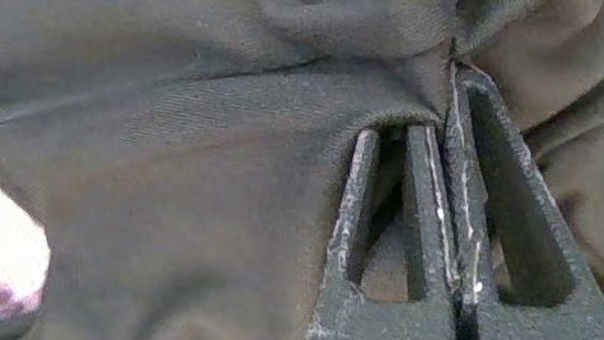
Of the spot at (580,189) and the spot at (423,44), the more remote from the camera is the spot at (580,189).
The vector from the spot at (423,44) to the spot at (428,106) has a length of 1.3cm.
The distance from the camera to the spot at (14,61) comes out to 18.7cm.
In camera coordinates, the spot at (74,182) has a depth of 17.9cm.
